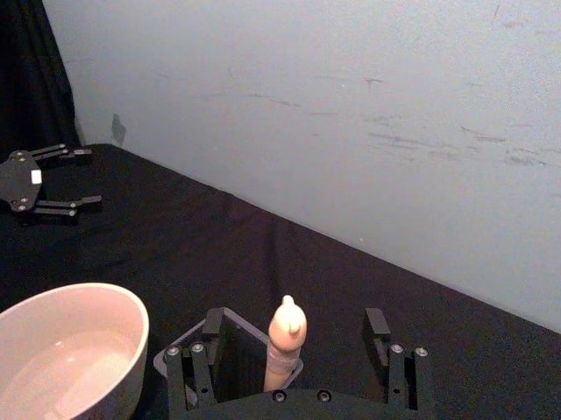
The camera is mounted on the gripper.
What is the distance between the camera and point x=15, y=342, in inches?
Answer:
It's roughly 10.9 inches from the lens.
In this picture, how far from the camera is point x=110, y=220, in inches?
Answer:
Somewhere near 21.0 inches.
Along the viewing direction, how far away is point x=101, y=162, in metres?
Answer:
0.727 metres, roughly.
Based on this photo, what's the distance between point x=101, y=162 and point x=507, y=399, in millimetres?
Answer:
Somewhere around 764 millimetres.
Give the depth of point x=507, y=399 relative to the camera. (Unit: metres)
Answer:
Roughly 0.285 metres.
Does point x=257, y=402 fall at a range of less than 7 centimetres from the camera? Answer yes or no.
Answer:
No.
